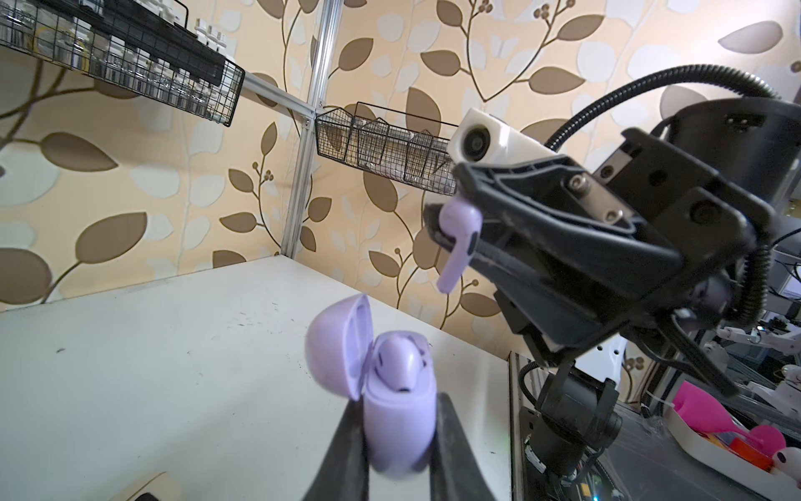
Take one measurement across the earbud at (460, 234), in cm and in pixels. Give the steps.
Real size: about 2.6 cm
Endpoints: (459, 279), (461, 197)
Size in the image = sqrt((461 - 459)^2 + (279 - 197)^2) = 82 px
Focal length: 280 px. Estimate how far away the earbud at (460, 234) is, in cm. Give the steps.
Depth = focal length * real size / size in the image = 280 * 2.6 / 82 = 8.9 cm
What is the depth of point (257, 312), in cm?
55.7
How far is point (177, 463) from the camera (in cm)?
28.2
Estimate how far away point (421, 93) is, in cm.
72.4
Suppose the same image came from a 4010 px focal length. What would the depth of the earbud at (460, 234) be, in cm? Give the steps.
Depth = focal length * real size / size in the image = 4010 * 2.6 / 82 = 127.1 cm
